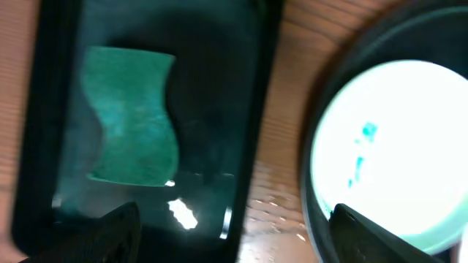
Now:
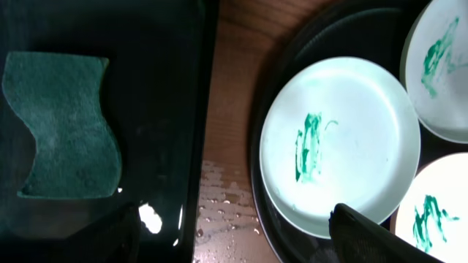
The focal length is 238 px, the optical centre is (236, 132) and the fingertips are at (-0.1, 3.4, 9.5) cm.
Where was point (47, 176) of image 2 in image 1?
[113, 162]
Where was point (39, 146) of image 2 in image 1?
[108, 134]
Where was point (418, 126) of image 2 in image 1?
out of view
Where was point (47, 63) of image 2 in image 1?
[121, 58]
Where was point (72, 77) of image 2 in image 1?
[141, 72]
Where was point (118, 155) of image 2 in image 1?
[176, 148]
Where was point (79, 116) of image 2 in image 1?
[145, 109]
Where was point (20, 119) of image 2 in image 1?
[95, 108]
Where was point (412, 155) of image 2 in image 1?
out of view
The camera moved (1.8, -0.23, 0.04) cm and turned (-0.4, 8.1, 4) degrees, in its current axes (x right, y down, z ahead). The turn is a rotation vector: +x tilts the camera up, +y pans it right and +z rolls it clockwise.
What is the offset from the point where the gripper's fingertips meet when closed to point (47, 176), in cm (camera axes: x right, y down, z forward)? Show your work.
Same point in image 1: (113, 162)
Lens distortion: small
Corrected for the turn = (113, 162) rotated by (0.4, -8.1, -4) degrees = (70, 173)
Shift in x = 70 − 47 = 23 px
Pixels from centre = 70 − 236 = -166 px
Depth = (focal length × move right − pixels from centre × move ahead) / shift = (238 × 1.8 − (-166) × 0.04) / 23 = (428.4 − (-6.64)) / 23 = 435.04 / 23 = 18.9 cm
Right of the camera ≈ -15.2 cm
Down from the camera ≈ 3.6 cm
Offset = (right, down, depth) − fingertips = (-15.2, 3.6, 18.9) − (-0.1, 3.4, 9.5) = (-15.1, 0.2, 9.4) cm
Between the fingers? no
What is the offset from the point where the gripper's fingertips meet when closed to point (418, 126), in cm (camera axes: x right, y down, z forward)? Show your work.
Same point in image 1: out of view, so can't triangulate
Estimated depth ≈ 25.7 cm
Right of the camera ≈ 19.9 cm
Down from the camera ≈ -0.7 cm
Offset = (right, down, depth) − fingertips = (19.9, -0.7, 25.7) − (-0.1, 3.4, 9.5) = (20.0, -4.1, 16.2) cm
Between the fingers? no
